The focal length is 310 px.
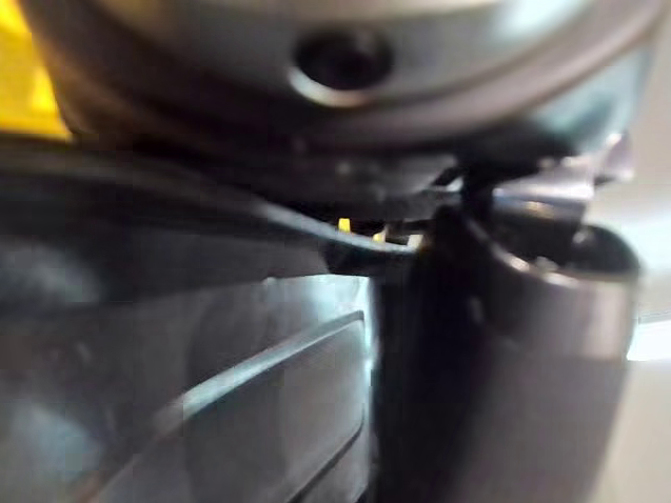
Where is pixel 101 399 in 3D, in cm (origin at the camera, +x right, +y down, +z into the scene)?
(-5.0, 3.2, 6.7)

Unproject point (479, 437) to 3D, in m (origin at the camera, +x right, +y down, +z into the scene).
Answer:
(0.028, 0.036, 0.058)

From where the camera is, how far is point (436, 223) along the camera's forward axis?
60 millimetres

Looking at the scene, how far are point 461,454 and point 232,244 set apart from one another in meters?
0.069

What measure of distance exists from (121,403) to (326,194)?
6.3 centimetres

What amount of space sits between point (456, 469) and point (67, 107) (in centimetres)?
9.7

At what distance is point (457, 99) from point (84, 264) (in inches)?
2.79

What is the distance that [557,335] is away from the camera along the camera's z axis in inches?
1.77

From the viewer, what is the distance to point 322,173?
60mm

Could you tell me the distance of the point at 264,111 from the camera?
0.051 metres

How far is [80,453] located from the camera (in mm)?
65

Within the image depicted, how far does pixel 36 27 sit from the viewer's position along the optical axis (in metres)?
0.044

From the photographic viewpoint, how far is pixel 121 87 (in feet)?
0.167

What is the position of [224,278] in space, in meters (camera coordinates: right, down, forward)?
(-0.029, 0.007, 0.083)

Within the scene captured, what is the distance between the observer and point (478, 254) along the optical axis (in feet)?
0.161

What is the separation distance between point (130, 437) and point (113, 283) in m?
0.035

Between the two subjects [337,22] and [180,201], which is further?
[180,201]

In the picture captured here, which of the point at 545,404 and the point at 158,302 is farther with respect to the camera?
the point at 158,302

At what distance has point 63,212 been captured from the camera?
0.168 feet
